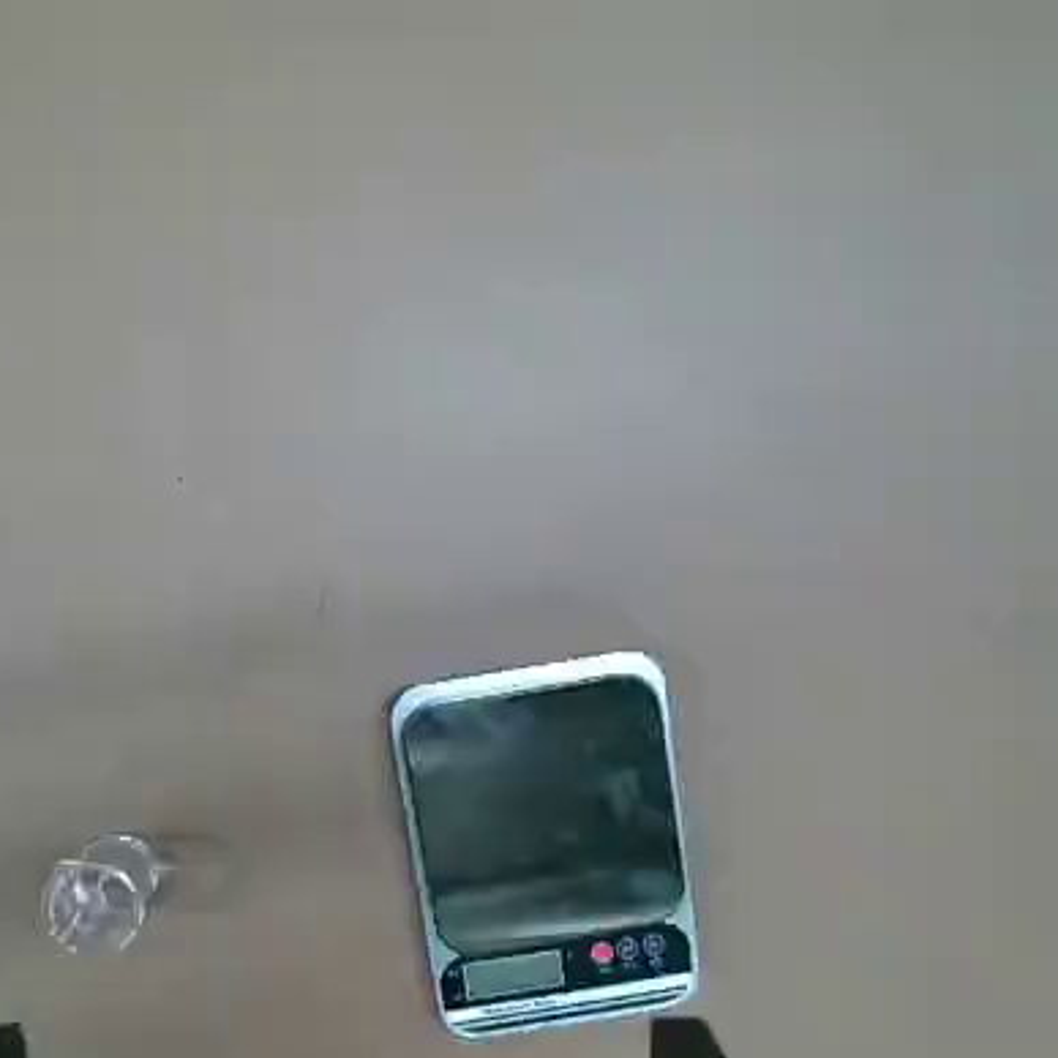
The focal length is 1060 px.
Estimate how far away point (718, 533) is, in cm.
56.3
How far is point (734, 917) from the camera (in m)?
0.596
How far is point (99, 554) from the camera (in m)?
0.557
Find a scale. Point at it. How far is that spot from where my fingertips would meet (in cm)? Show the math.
Where the fingertips would meet: at (349, 1026), depth ≈ 15.6 cm
Scale: at (541, 789), depth ≈ 55.2 cm
Forward = object depth − fingertip depth = 55.2 − 15.6 = 39.6 cm
Right of the fingertips ≈ 7.9 cm
Down from the fingertips ≈ 1.5 cm
Total distance = √(forward² + right² + down²) = √(39.6² + 7.9² + 1.5²) = 40.4 cm
